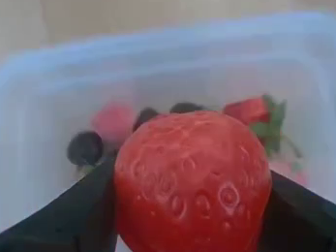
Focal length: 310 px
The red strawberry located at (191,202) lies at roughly 77 mm from the camera.
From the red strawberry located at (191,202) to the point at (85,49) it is 109 mm.
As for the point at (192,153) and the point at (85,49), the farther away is the point at (85,49).
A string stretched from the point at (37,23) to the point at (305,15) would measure 204 mm.
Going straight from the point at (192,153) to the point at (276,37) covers 101 mm.
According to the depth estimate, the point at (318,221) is 66 mm from the camera.
